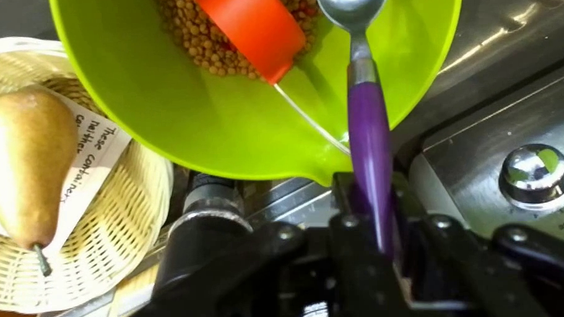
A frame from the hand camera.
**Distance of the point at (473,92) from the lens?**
The point at (473,92) sits about 33.9 centimeters away.

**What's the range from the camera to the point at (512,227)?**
Looks like 12.3 centimeters.

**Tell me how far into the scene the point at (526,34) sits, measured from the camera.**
31.5 centimeters, roughly.

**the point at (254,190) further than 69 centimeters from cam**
No.

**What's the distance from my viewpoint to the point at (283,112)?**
About 28.8 centimeters.

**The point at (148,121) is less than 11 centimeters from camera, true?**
No.

